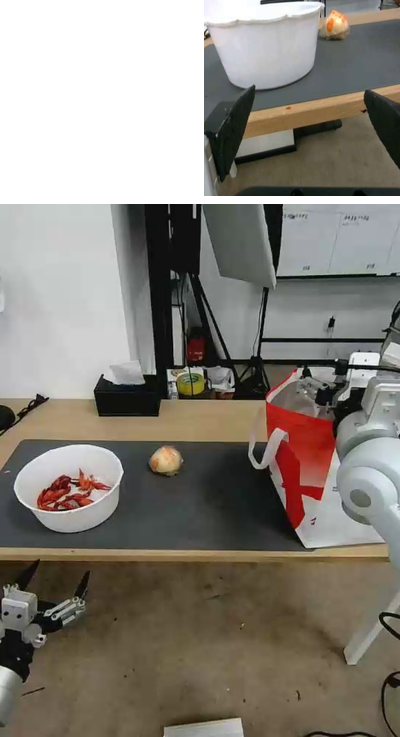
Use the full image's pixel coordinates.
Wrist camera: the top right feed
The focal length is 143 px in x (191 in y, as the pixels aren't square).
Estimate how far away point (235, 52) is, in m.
0.229
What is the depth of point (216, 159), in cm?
7.9
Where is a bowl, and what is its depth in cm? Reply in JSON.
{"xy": [269, 53], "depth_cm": 22.6}
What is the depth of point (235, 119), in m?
0.096
